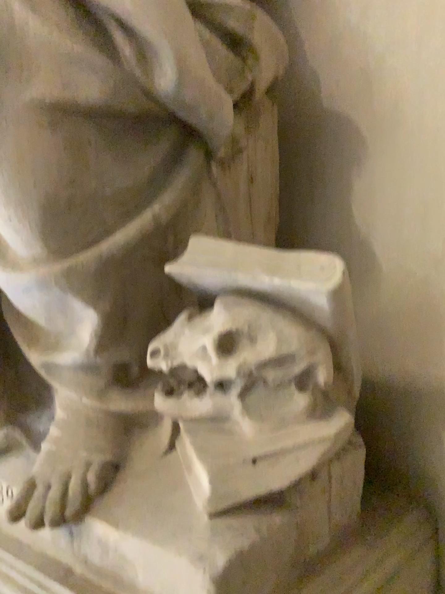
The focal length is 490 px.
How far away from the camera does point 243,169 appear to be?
1.50m

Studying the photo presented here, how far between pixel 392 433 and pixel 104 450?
0.88 meters

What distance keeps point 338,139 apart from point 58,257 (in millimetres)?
1095

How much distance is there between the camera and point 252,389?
3.34 feet

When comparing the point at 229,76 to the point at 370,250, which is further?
the point at 370,250

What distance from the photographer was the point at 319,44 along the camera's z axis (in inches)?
71.0

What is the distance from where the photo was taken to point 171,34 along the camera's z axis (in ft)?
3.67

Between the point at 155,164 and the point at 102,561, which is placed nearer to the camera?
the point at 102,561

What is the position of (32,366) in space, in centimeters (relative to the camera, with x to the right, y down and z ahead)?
(-52, 20, 136)

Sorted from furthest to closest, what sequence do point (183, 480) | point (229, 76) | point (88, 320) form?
point (229, 76) → point (88, 320) → point (183, 480)

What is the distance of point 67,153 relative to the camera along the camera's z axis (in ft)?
3.41

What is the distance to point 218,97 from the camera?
1.21 meters

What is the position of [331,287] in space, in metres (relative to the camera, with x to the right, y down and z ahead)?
(0.21, -0.01, 0.94)

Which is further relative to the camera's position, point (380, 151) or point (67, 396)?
point (380, 151)

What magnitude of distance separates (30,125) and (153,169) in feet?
1.02

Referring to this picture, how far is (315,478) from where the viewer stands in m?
1.11

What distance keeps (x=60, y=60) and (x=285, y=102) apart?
1137 mm

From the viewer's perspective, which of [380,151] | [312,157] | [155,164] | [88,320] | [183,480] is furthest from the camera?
[312,157]

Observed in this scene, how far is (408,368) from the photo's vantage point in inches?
58.2

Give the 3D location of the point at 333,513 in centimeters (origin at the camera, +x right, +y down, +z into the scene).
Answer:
(26, 52, 117)

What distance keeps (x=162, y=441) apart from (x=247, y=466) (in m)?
0.30

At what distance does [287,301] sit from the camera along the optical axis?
3.43 ft

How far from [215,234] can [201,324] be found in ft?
1.40
